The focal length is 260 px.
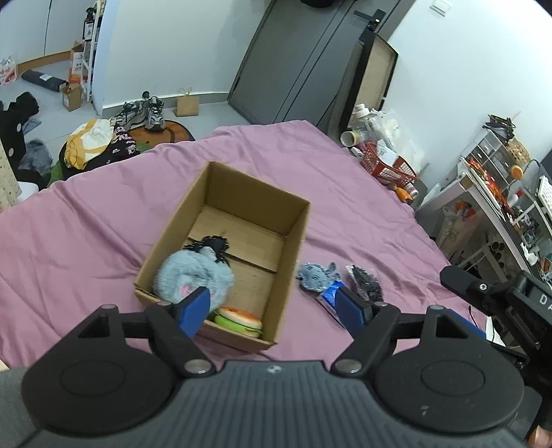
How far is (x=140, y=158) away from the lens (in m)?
0.422

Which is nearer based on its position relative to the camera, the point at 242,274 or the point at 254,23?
the point at 242,274

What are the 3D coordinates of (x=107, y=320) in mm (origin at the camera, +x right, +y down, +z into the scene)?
(-62, 34, 77)

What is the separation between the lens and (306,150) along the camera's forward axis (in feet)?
2.182

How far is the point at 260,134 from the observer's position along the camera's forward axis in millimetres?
625

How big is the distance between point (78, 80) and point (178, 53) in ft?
2.328

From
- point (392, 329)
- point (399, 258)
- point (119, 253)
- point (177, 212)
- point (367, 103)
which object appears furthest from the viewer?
point (367, 103)

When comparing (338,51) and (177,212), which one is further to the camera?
(338,51)

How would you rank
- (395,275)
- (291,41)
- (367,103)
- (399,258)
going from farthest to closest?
1. (291,41)
2. (367,103)
3. (399,258)
4. (395,275)

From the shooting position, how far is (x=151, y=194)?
1.288 feet

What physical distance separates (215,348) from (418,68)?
1.273 meters

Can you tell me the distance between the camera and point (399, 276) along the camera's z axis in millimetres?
480

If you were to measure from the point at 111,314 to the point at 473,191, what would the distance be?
0.829m

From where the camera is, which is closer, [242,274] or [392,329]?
[392,329]

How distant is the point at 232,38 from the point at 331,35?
0.598 m

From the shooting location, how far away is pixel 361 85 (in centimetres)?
78.1

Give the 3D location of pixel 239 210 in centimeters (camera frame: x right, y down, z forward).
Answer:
(-5.1, -3.0, 39.1)

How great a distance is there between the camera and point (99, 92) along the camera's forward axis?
98.6 centimetres

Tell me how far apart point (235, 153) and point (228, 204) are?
19.5cm

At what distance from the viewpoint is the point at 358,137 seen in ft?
2.948

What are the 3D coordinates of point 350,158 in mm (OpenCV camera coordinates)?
(232, -215, 731)

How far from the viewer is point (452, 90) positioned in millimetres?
790

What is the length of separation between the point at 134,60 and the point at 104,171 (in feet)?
3.339
